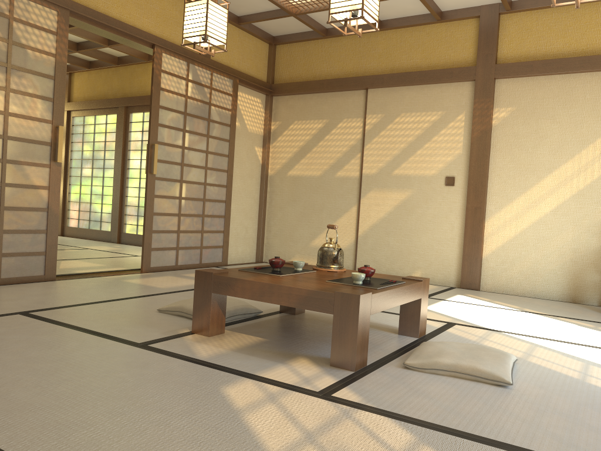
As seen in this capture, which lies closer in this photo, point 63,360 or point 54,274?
point 63,360

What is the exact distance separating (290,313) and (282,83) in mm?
4051

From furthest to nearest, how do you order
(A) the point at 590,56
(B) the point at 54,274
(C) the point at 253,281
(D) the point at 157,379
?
(A) the point at 590,56
(B) the point at 54,274
(C) the point at 253,281
(D) the point at 157,379

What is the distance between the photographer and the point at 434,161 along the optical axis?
5.80m

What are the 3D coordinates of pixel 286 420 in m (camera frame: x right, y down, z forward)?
(-0.05, 0.66, 1.76)

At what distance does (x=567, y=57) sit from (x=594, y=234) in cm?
172

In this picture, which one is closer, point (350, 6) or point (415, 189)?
point (350, 6)

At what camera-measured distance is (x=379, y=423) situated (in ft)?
5.85

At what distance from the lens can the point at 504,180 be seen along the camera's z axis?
5.41 metres

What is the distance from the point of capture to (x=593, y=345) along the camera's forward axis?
322 cm

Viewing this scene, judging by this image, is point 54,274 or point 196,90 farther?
point 196,90

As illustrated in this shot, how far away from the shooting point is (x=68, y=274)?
4755 millimetres

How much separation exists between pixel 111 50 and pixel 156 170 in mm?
3962

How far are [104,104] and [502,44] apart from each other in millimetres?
6266

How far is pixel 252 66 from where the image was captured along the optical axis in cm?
664

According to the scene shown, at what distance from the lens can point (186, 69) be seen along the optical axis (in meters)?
5.53

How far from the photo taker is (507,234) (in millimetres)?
5381

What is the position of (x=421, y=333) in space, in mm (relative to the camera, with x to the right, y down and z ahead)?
(724, 646, 3123)

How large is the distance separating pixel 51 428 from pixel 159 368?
658 millimetres

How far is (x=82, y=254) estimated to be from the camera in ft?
21.2

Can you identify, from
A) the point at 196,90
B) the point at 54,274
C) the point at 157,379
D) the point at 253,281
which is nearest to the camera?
the point at 157,379

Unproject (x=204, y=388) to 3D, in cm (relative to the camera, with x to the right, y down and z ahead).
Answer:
(-37, 63, 202)

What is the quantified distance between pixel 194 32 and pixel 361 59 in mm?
3143
